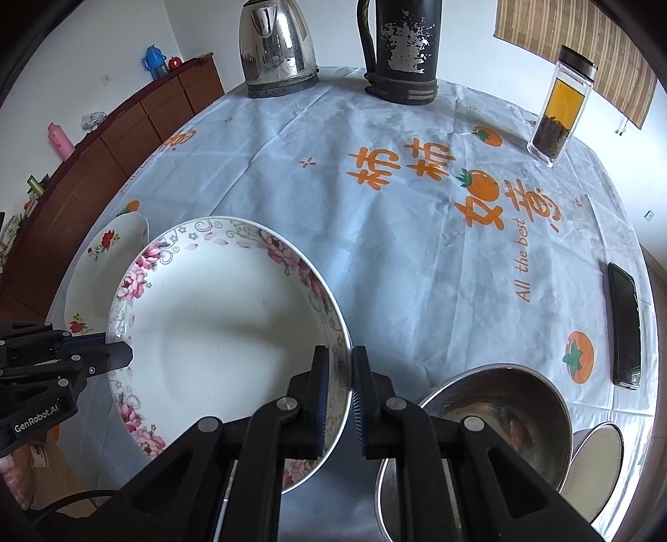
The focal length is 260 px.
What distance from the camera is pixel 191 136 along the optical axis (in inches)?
14.42

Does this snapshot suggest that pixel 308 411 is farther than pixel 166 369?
No

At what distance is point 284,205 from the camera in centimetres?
25.2

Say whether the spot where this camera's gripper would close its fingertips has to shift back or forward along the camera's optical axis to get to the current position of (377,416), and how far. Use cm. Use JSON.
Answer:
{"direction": "back", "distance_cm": 5.5}

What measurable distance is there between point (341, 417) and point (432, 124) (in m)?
0.400

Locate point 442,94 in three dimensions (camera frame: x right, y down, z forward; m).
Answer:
(0.218, -0.394, 0.380)

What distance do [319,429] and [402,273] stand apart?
0.524 ft

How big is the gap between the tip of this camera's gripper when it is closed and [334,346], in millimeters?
6

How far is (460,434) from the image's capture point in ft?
0.209

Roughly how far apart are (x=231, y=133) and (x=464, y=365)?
45.1 centimetres

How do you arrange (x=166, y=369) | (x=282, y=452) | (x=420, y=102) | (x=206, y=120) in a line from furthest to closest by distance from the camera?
(x=206, y=120)
(x=420, y=102)
(x=166, y=369)
(x=282, y=452)

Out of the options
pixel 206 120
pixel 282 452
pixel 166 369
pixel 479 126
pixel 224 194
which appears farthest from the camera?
pixel 206 120

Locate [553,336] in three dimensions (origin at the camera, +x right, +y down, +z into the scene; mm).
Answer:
(201, 46, 170)

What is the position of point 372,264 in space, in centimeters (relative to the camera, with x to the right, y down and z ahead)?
(3.1, -1.9, 21.4)

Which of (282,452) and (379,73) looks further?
(379,73)

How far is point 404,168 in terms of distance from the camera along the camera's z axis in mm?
268

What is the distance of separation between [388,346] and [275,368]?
83 mm

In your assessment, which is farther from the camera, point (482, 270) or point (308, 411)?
point (482, 270)

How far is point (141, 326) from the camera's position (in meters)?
0.153

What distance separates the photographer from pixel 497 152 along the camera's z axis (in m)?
0.284

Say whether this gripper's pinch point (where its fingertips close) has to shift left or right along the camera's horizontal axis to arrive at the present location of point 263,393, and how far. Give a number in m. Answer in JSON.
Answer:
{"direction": "left", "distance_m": 0.048}

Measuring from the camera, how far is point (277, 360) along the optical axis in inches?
6.12

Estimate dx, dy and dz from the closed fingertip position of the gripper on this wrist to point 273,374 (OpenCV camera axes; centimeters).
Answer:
(-4.1, 1.9, 2.4)

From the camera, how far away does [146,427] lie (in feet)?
0.395

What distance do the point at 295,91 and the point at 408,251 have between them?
43.4 centimetres

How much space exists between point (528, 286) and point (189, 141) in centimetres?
54.8

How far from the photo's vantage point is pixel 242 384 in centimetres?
15.5
